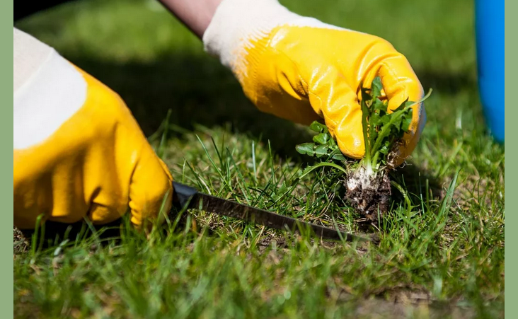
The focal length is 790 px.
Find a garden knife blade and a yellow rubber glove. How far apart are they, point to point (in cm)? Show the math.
Garden knife blade: at (250, 213), depth ≈ 56.6 cm
Yellow rubber glove: at (77, 146), depth ≈ 51.6 cm
Gap across the image ≈ 12.2 cm
Depth gap = 56.6 − 51.6 = 5.0 cm
Total distance = √(gap across the image² + depth gap²) = √(12.2² + 5.0²) = 13.2 cm
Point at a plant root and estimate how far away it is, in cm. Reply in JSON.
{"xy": [369, 193], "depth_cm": 56.7}
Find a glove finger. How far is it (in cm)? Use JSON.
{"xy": [399, 93], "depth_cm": 58.5}
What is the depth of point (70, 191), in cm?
52.5
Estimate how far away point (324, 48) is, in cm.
60.7
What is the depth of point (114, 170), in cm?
53.6
